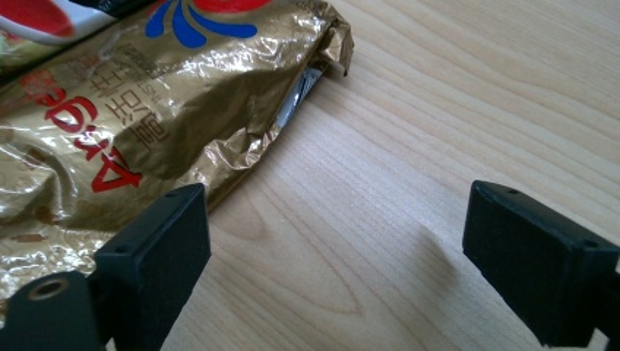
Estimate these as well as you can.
Which of these is closer to the viewer: the gold foil packet seen at (x=125, y=125) or pixel (x=262, y=199)? The gold foil packet seen at (x=125, y=125)
Given 9 centimetres, is pixel (x=546, y=223) nearer the camera than that? Yes
Which has the lower depth value, the table seen at (x=408, y=132) or pixel (x=271, y=323)? Pixel (x=271, y=323)
How far is pixel (x=297, y=48) from where the picture was taken (centimetres)? 11.4 centimetres
How do pixel (x=256, y=337) and pixel (x=405, y=100) compare, which is closer to the camera? Pixel (x=256, y=337)
Based on this photo, what's the distance between the table seen at (x=408, y=132) and the gold foil packet seen at (x=125, y=125) (centimetres)? 10.2 centimetres
Compute the depth of pixel (x=62, y=111) in camera coordinates. (in centimetres) 9.2 centimetres
